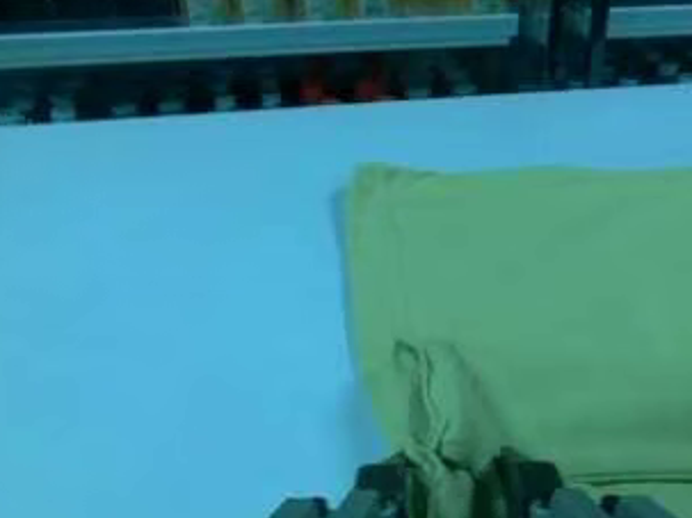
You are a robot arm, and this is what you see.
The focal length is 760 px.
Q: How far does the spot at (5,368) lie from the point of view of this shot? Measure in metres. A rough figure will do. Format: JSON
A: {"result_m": 0.27}
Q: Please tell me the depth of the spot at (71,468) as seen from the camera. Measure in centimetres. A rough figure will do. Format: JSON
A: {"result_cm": 23}
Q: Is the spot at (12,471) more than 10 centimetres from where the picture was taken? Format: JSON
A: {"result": true}
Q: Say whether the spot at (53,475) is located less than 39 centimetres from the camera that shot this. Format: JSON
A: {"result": true}
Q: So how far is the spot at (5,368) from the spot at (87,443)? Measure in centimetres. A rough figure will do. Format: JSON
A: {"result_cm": 5}
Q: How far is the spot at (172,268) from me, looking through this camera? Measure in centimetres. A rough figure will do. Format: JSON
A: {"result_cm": 32}
